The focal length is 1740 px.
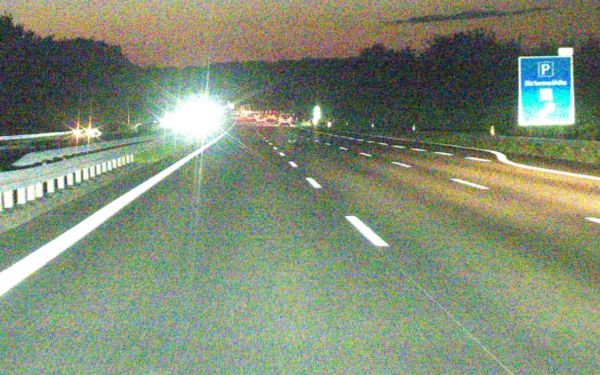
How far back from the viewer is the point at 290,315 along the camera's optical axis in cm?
1360

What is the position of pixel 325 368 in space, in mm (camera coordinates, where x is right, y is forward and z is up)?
(159, 10815, -1115)

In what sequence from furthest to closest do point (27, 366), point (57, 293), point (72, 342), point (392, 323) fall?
point (57, 293)
point (392, 323)
point (72, 342)
point (27, 366)

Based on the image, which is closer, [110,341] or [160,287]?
[110,341]

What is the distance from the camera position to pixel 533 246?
69.2 ft

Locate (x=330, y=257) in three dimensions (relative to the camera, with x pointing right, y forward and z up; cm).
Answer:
(33, 1904, -76)

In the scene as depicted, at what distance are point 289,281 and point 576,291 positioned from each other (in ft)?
8.86

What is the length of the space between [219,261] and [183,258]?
399 mm

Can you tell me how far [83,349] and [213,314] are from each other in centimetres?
222

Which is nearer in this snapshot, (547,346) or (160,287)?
(547,346)

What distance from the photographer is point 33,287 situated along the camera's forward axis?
15769mm

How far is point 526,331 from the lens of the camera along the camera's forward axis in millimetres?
12752

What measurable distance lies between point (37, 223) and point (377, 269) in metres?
8.60

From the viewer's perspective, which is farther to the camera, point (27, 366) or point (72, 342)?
point (72, 342)

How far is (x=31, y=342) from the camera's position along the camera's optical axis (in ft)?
38.6

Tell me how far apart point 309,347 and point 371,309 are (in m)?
2.42

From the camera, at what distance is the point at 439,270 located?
17678mm

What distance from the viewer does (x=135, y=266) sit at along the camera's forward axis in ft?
59.1

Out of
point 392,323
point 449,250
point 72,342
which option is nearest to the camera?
point 72,342

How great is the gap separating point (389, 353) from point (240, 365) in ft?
3.72

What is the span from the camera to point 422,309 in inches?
552

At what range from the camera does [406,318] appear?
13463 millimetres

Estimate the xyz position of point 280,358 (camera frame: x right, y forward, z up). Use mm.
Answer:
(-124, 11232, -1090)
